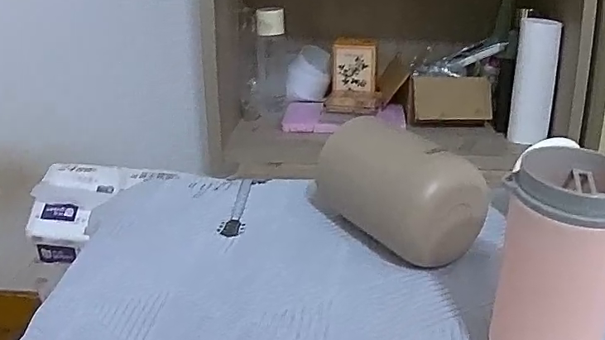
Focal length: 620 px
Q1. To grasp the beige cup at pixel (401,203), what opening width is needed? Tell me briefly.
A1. Looks like 7.4cm.

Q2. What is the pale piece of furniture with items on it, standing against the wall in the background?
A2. Shelf

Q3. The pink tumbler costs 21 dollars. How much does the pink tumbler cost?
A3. 21 dollars

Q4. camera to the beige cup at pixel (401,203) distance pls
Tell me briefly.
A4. Its depth is about 37.4cm.

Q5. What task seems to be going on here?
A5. Possibly handling a tipped-over container

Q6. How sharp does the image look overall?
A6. Slightly blurry and grainy

